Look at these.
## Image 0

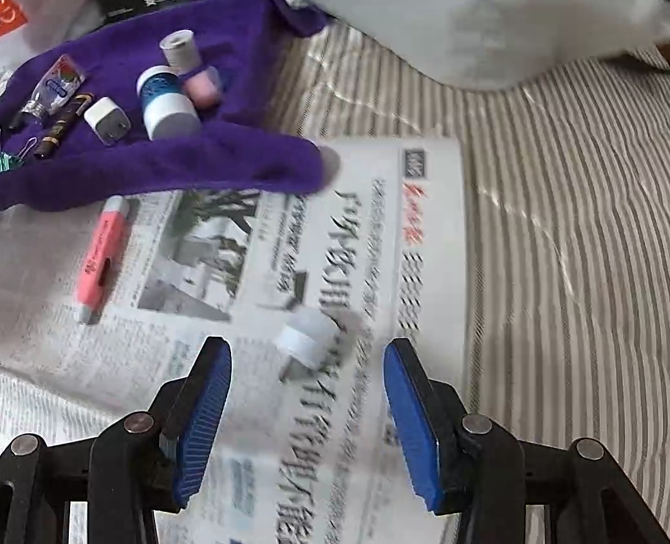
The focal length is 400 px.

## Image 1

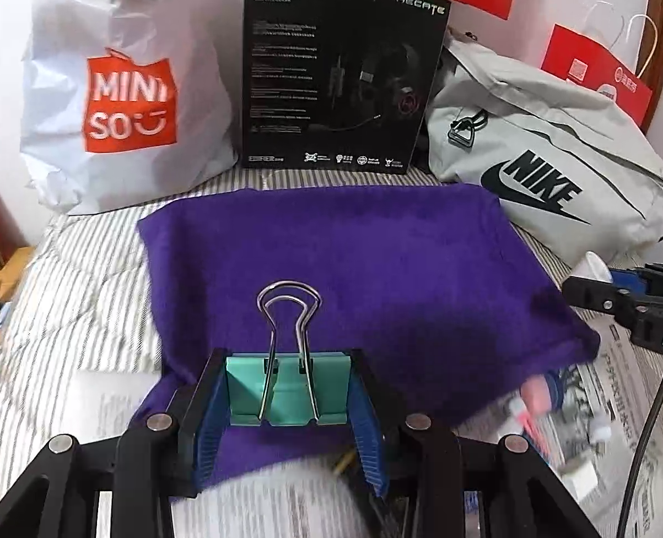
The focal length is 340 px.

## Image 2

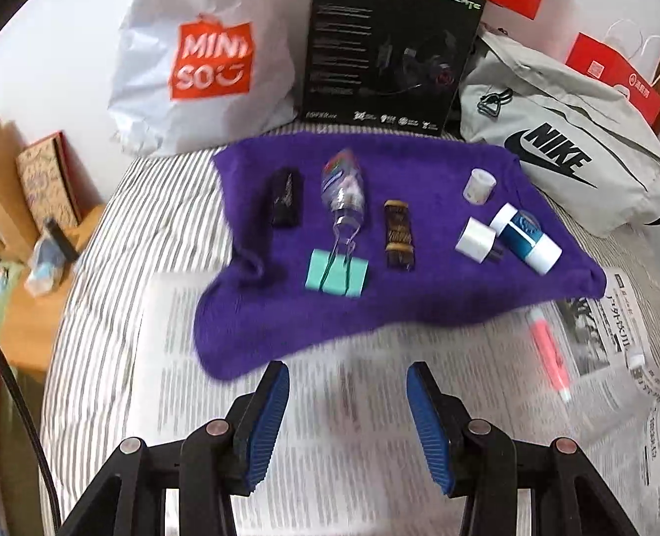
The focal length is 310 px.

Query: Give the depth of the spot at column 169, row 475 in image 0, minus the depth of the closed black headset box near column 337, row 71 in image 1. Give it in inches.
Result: -9.3
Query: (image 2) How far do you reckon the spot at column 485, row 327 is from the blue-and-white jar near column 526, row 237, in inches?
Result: 3.9
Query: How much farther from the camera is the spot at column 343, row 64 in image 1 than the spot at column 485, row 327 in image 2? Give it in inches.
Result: 3.1
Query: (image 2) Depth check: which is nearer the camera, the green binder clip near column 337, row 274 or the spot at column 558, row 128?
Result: green binder clip near column 337, row 274
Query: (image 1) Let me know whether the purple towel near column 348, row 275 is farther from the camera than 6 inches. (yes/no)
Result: yes
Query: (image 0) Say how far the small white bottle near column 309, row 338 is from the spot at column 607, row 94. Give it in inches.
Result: 11.8
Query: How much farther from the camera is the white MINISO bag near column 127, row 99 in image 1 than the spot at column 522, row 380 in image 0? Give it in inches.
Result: 1.5
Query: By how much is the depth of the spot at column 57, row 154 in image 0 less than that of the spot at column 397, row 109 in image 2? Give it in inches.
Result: 4.1
